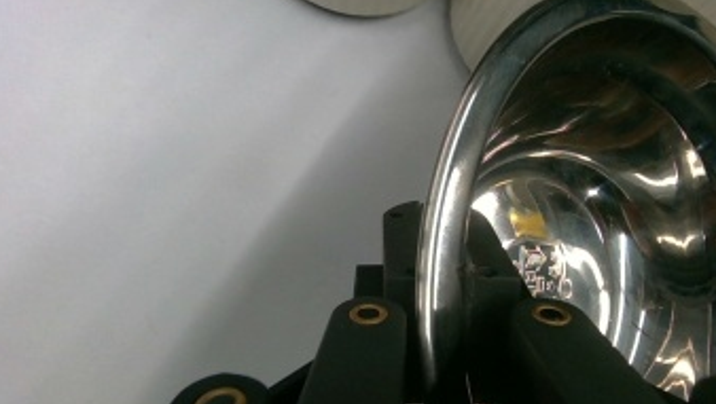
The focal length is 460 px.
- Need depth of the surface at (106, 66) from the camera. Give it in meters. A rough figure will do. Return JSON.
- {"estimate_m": 0.17}
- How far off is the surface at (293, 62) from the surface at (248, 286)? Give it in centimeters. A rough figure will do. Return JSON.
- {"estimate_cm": 9}
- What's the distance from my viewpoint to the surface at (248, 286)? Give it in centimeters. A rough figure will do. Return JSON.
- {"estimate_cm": 15}
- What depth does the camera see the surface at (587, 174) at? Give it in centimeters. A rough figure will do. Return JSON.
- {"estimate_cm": 12}
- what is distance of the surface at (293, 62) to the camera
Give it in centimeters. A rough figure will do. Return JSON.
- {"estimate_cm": 18}
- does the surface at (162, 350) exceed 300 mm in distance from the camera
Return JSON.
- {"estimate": false}
